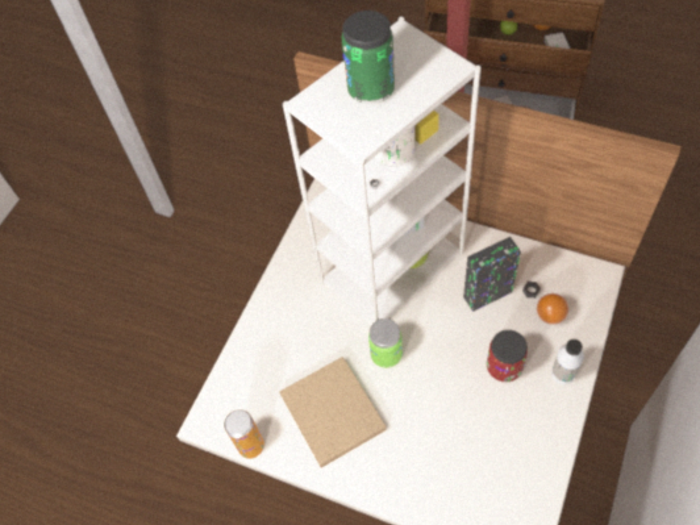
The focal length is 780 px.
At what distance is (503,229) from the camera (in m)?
1.759

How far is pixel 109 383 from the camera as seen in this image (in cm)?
253.6

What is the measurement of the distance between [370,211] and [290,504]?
4.285ft

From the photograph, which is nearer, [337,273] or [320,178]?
[320,178]

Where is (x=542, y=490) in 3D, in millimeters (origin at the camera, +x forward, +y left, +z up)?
(1434, -357, -421)

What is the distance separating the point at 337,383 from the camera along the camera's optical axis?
5.082 feet

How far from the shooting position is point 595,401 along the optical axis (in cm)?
237.9

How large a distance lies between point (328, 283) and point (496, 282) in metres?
0.363

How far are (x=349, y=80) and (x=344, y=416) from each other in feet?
2.178

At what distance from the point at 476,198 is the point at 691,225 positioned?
134.4 centimetres

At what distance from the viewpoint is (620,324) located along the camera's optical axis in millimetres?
2508

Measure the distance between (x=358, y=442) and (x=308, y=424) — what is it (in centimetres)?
10.4

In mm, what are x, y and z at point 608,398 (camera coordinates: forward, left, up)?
(2382, -799, -419)

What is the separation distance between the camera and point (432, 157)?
132.1 cm

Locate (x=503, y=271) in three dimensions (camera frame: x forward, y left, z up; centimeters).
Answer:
(154.7, -30.7, -1.8)

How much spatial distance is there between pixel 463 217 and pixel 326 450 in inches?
21.20

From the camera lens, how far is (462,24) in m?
2.351

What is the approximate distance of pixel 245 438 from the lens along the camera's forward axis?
4.627 ft

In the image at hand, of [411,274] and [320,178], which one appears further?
[411,274]

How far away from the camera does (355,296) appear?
1.660m
